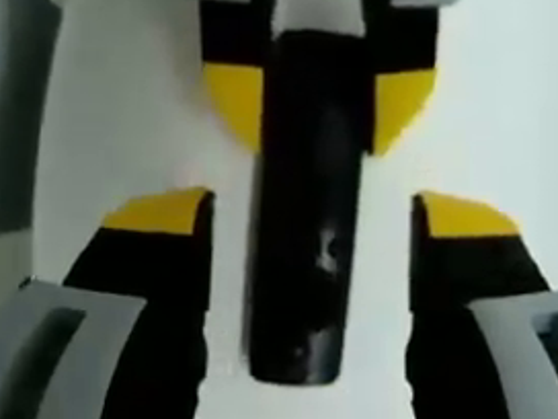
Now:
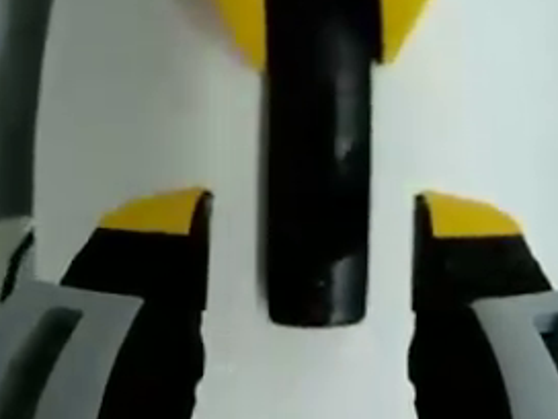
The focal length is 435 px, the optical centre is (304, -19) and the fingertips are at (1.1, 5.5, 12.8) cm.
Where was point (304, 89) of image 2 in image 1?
[295, 176]
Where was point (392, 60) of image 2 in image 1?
[384, 153]
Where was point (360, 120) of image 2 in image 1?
[346, 210]
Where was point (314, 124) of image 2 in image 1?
[304, 207]
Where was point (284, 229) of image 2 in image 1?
[270, 299]
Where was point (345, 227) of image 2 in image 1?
[324, 305]
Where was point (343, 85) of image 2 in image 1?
[333, 174]
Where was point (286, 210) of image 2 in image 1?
[272, 283]
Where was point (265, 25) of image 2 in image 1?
[261, 120]
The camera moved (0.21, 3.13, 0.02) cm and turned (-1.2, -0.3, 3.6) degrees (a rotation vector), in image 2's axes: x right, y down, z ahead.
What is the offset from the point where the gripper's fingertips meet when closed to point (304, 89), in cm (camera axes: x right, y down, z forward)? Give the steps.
Same point in image 1: (295, 176)
Lens distortion: too large to triangulate
Depth by eye ≈ 15.2 cm
Right of the camera = (x - centre x) × depth / focal length = (304 - 304) × 15.2 / 435 = 0.0 cm
Down from the camera = (y - centre y) × depth / focal length = (89 - (-19)) × 15.2 / 435 = 3.8 cm
Offset = (right, down, depth) - fingertips = (0.0, 3.8, 15.2) - (1.1, 5.5, 12.8) = (-1.1, -1.7, 2.4) cm
Between the fingers? no
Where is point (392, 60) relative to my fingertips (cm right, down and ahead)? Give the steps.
Same point in image 1: (384, 153)
Lens distortion: too large to triangulate
Depth by eye ≈ 16.0 cm
Right of the camera = (x - centre x) × depth / focal length = (392 - 304) × 16.0 / 435 = 3.2 cm
Down from the camera = (y - centre y) × depth / focal length = (60 - (-19)) × 16.0 / 435 = 2.9 cm
Offset = (right, down, depth) - fingertips = (3.2, 2.9, 16.0) - (1.1, 5.5, 12.8) = (2.1, -2.6, 3.2) cm
Between the fingers? no
